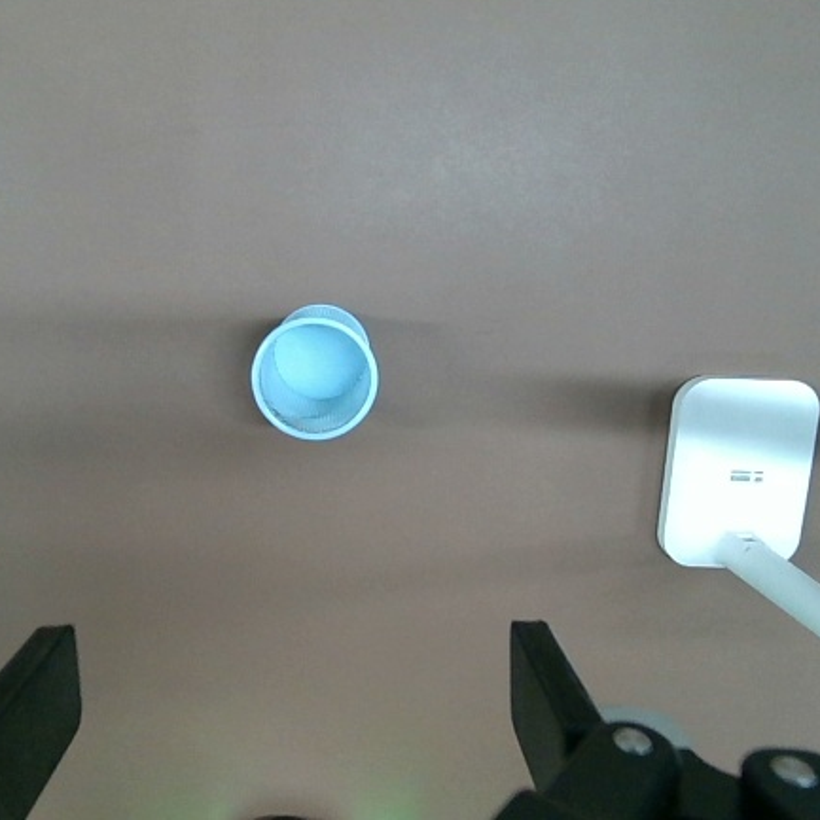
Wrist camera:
**What's the distance from the claw tips to the blue cup?
1) 0.27 metres
2) 0.44 metres
3) 0.17 metres**
2)

